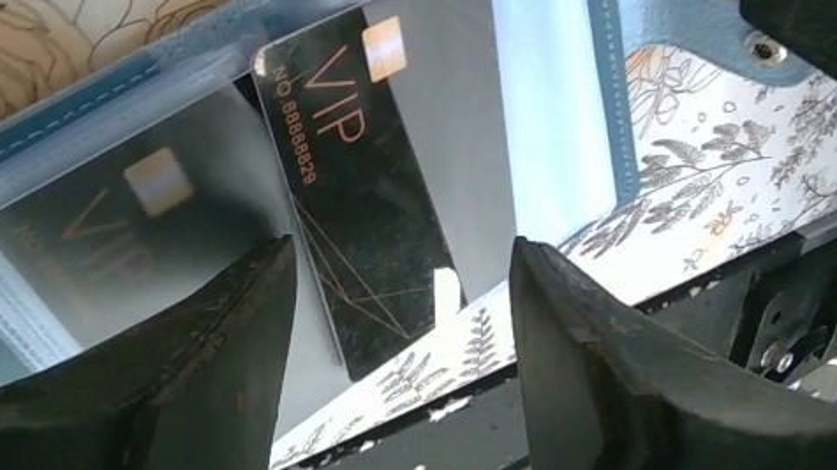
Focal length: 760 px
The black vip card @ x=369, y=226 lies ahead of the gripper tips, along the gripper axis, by 0.4 in.
